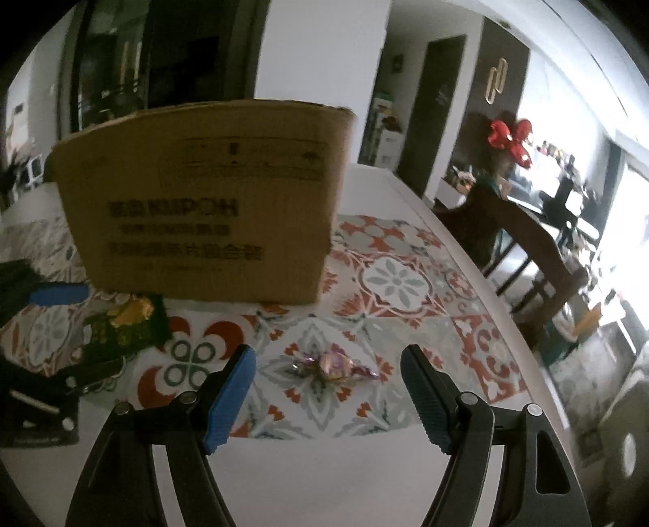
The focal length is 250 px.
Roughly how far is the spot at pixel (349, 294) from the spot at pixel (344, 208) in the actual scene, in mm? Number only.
181

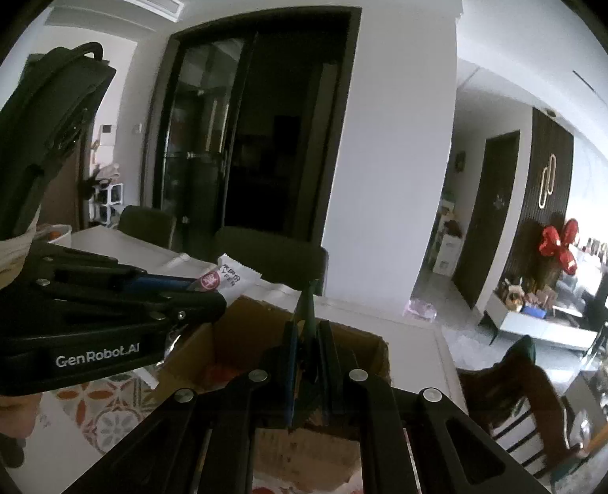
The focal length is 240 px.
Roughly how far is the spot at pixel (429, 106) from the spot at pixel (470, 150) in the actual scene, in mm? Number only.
2831

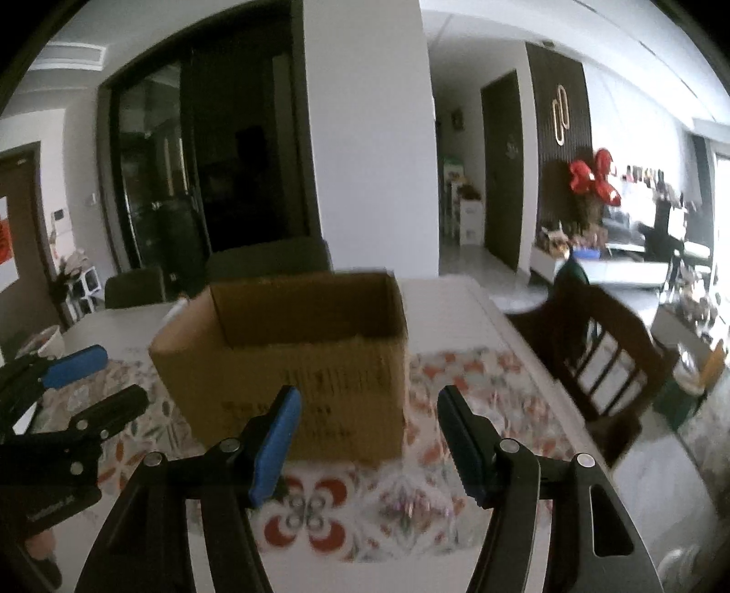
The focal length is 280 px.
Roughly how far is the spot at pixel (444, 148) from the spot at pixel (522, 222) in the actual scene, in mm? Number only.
2150

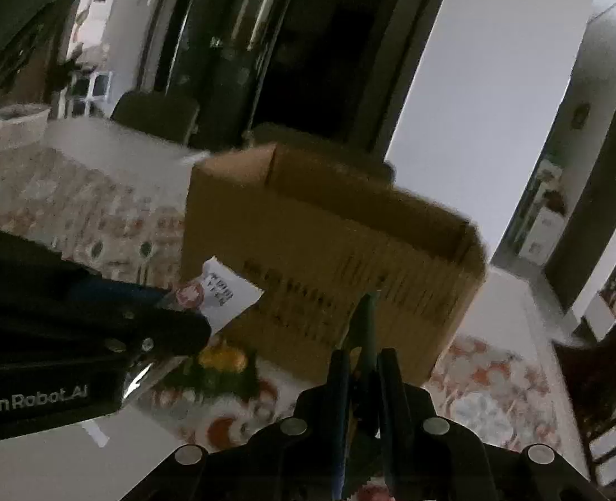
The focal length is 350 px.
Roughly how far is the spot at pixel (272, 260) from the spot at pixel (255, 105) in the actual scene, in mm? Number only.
1619

